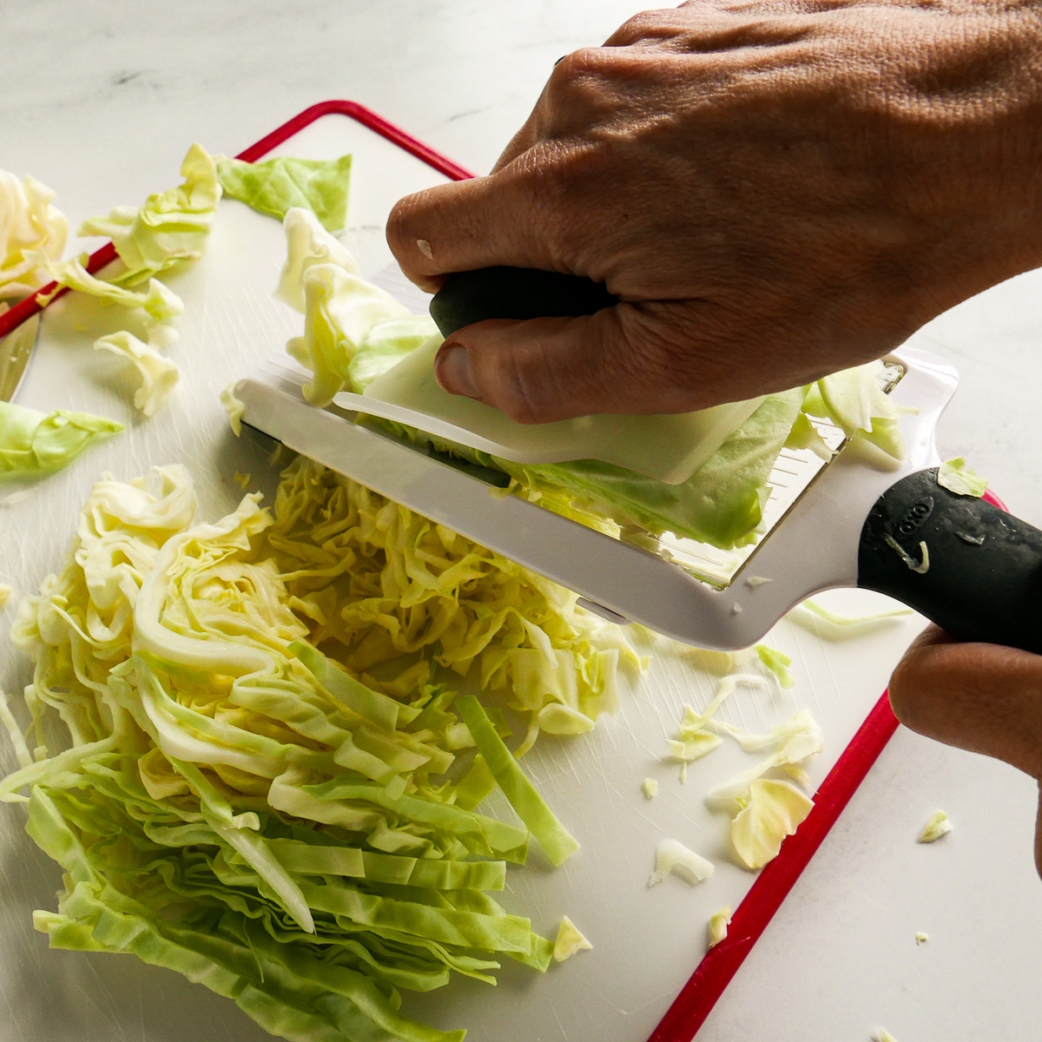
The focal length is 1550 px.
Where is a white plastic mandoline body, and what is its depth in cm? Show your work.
Location: (605, 558)
Edges: (246, 418), (855, 543)
Apparent span = √((855 - 246)² + (543 - 418)²) = 622 px
True span ≈ 18.0 cm
Depth = focal length · true span / apparent span = 1550 · 18.0 / 622 = 44.9 cm
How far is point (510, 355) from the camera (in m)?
0.39
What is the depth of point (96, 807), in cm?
47.1
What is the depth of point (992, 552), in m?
0.41
